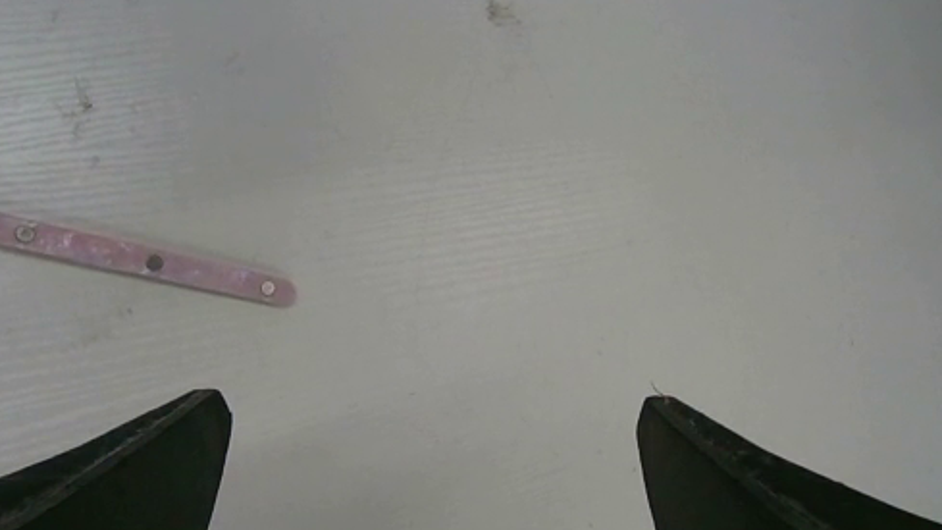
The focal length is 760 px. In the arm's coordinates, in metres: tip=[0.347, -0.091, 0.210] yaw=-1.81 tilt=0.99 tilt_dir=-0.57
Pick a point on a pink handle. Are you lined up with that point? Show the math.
Pink handle: pixel (74, 245)
Spot straight below the gripper: (252, 373)
Offset right in the image ≈ -0.070 m
Offset up in the image ≈ 0.050 m
Image right, in the arm's axes = (cos(yaw), sin(yaw)) = (cos(-1.81), sin(-1.81)) = (-0.237, -0.972)
Image up, in the arm's axes = (-sin(yaw), cos(yaw)) = (0.972, -0.237)
Move = offset right × image right + offset up × image up = -0.070 × (-0.237, -0.972) + 0.050 × (0.972, -0.237) = (0.065, 0.056) m
New position = tip + move = (0.347, -0.091) + (0.065, 0.056) = (0.412, -0.035) m
Distance to move = √(0.065² + 0.056²) = 0.086 m
Lined up (within 0.02 m)? 0.086 ≥ 0.02, so no
